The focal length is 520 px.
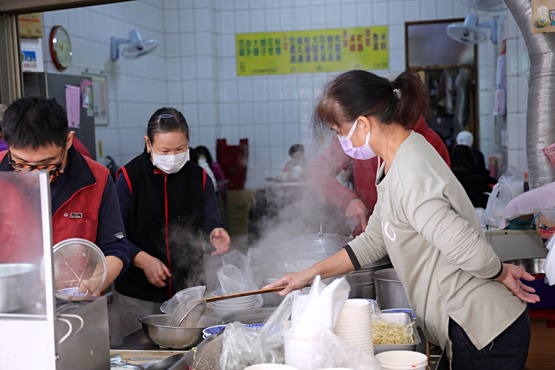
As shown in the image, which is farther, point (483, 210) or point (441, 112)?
point (441, 112)

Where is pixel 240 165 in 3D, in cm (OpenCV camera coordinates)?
(-55, -29, 770)

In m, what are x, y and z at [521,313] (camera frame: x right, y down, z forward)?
(0.78, 0.41, 1.64)

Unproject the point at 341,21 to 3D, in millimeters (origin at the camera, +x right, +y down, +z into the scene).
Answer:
(923, -2374, 7492)

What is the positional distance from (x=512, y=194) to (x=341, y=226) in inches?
59.6

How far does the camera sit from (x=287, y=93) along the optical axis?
7719 mm

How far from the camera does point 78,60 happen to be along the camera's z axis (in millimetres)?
5543

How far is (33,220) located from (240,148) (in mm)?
6537

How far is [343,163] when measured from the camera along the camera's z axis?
9.30ft

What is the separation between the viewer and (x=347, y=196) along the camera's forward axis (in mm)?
2625

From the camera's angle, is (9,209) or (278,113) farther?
(278,113)

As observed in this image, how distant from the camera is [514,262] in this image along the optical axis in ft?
10.1

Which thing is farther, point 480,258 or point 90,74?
point 90,74

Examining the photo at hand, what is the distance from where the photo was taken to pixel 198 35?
7.51 meters

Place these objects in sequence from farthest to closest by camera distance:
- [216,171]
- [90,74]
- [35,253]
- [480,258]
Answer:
[216,171] > [90,74] > [480,258] > [35,253]

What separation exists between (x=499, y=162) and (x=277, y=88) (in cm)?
335

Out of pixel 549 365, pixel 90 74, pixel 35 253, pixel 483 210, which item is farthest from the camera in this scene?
pixel 90 74

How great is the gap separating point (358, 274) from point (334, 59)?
5.76 metres

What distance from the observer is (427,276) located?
1.61m

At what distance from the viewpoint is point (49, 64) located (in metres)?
5.02

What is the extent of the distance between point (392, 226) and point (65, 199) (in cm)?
111

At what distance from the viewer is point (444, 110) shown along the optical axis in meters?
8.09

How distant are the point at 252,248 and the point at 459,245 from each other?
1.39 meters
